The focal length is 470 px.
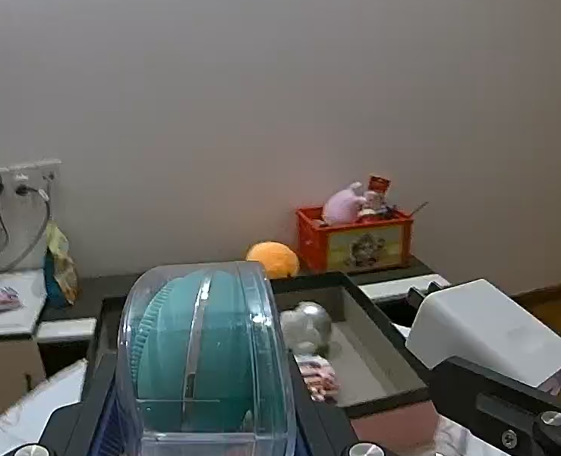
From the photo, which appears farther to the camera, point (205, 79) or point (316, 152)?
point (316, 152)

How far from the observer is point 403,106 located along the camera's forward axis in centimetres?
154.4

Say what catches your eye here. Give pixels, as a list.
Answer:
- clear round case [209,393]

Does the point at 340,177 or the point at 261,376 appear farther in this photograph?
the point at 340,177

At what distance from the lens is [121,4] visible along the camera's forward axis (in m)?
1.203

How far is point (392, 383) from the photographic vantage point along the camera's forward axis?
40.5cm

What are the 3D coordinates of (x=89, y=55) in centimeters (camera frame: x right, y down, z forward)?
(-53.9, -51.3, 121.9)

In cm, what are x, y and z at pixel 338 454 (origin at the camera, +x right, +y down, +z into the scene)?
(1.2, 4.1, 7.9)

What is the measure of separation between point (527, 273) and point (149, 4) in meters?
1.873

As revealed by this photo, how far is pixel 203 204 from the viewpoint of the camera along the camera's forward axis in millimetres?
1444

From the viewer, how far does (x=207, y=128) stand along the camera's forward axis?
1.381 metres

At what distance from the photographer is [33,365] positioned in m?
1.042

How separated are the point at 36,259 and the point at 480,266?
168.3 centimetres

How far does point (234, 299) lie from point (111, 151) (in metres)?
1.340

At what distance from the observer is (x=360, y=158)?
61.08 inches

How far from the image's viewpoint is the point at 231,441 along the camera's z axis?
76mm

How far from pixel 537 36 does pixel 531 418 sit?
204.5 cm

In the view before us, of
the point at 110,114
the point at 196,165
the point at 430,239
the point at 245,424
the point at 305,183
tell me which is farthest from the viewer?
the point at 430,239
